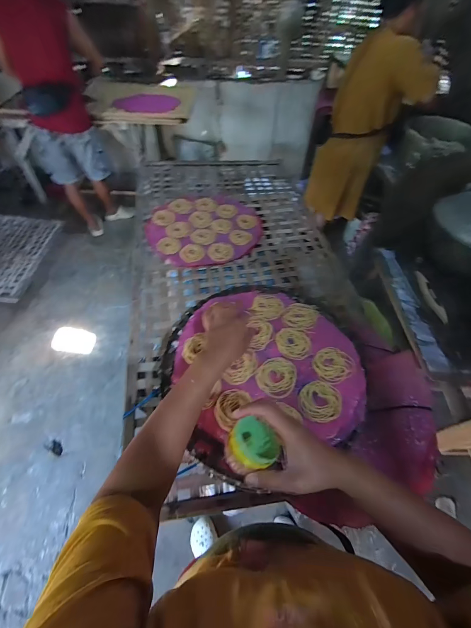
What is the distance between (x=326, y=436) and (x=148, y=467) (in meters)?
0.291

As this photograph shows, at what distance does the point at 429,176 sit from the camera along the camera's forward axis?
1423 mm

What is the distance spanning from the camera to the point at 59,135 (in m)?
1.686

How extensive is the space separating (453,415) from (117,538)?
136.2cm

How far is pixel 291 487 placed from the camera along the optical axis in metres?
0.307

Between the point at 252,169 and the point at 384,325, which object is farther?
the point at 384,325

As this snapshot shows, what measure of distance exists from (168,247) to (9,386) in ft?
4.657

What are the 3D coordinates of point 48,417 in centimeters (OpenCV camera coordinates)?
(-98.8, 54.5, 144.8)

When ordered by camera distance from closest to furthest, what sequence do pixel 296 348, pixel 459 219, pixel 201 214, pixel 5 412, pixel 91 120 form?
1. pixel 296 348
2. pixel 201 214
3. pixel 459 219
4. pixel 5 412
5. pixel 91 120

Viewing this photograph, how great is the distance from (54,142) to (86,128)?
0.217m

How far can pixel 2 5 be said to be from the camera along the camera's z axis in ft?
4.520

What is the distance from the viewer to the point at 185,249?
32.23 inches

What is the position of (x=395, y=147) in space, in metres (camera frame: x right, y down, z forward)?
(0.959, -0.998, 1.638)

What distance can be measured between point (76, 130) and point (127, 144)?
1.006ft

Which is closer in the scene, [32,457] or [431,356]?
[431,356]

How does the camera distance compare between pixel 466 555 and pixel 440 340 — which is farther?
pixel 440 340

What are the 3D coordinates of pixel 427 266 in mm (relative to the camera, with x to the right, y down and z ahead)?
(892, -218, 1270)

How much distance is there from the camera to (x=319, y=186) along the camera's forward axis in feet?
6.326

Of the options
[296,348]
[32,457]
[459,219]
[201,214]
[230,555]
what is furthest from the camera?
[32,457]

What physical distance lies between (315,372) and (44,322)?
1884 mm

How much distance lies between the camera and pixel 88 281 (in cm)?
199.5

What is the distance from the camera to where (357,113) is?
62.62 inches

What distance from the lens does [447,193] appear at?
1.420m
